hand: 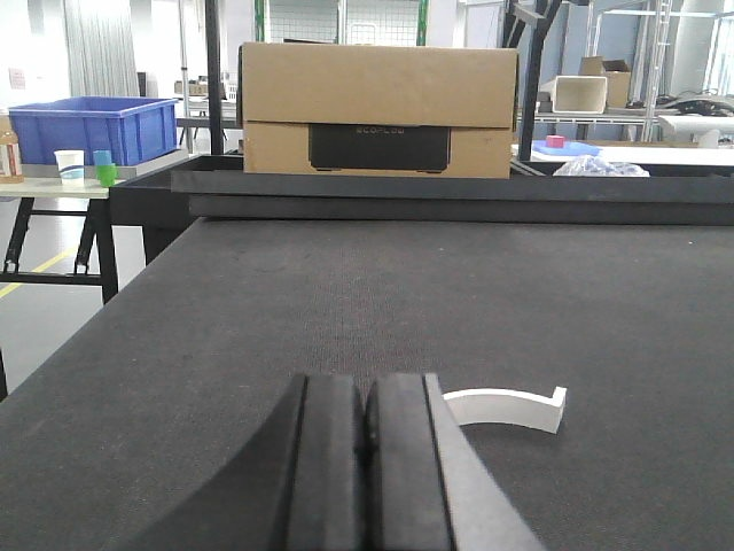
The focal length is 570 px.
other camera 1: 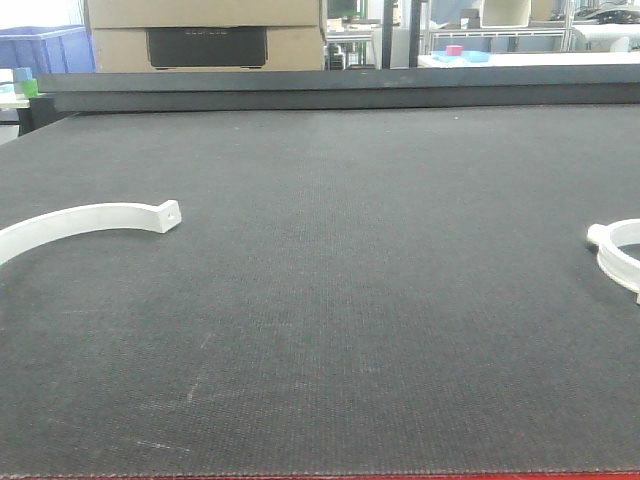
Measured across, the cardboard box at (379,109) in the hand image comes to 206mm.
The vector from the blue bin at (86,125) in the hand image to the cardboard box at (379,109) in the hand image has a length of 869mm.
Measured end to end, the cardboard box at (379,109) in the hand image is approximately 457mm.
